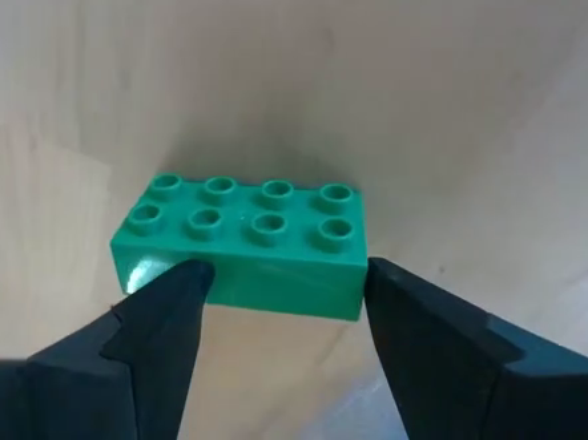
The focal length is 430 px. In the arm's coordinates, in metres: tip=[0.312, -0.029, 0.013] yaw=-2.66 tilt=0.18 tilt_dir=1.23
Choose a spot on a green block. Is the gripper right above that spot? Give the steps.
Green block: pixel (246, 234)
Going straight down, the gripper lands at: (283, 280)
Offset right in the picture ~ -0.010 m
Offset up in the picture ~ 0.011 m
Picture right, in the arm's axes = (cos(yaw), sin(yaw)) = (cos(-2.66), sin(-2.66)) = (-0.886, -0.463)
Picture up, in the arm's axes = (-sin(yaw), cos(yaw)) = (0.463, -0.886)
Move = offset right * picture right + offset up * picture up = -0.010 * (-0.886, -0.463) + 0.011 * (0.463, -0.886) = (0.014, -0.005) m
New position = tip + move = (0.312, -0.029) + (0.014, -0.005) = (0.326, -0.034) m
Distance to move = sqrt(0.014**2 + (-0.005)**2) = 0.015 m
Lined up (within 0.02 m)? 0.015 < 0.02, so yes
